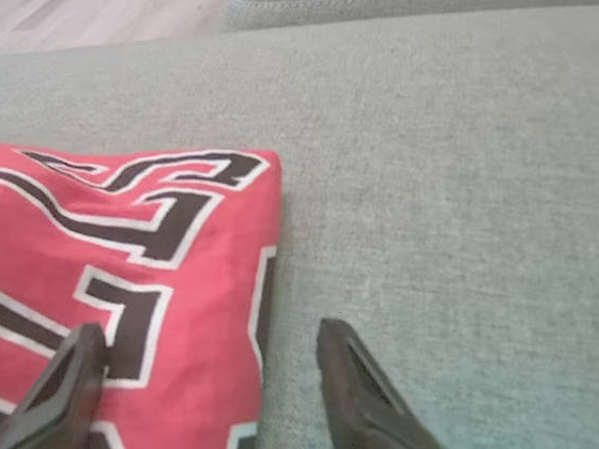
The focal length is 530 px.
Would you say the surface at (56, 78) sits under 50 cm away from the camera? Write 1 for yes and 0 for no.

1

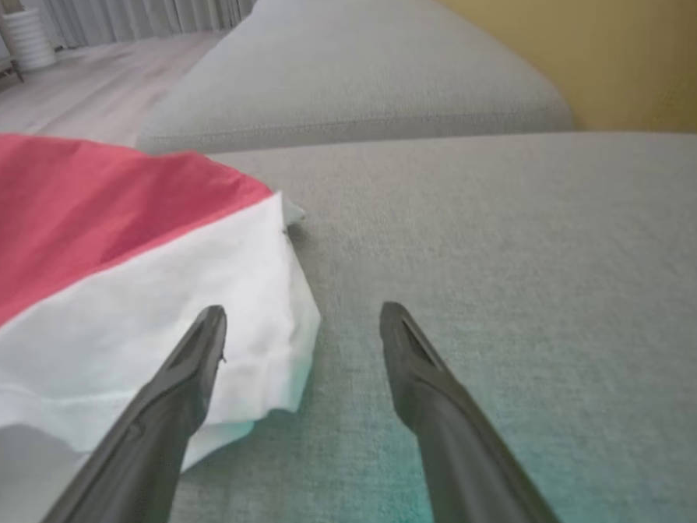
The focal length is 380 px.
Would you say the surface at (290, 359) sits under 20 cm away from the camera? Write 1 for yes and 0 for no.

1

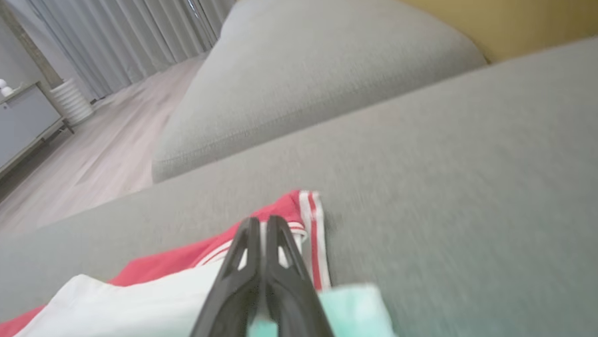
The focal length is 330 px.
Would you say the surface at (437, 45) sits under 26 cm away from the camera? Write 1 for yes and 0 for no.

0

